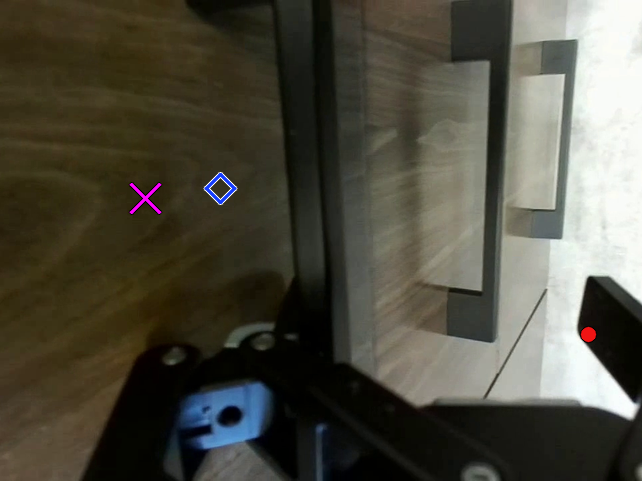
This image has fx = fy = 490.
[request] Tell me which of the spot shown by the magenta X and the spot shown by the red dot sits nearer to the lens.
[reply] The spot shown by the magenta X
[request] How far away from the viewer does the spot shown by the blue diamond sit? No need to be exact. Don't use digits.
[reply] One hundred forty-six millimetres
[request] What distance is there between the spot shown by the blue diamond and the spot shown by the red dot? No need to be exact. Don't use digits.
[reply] One hundred twenty-three millimetres
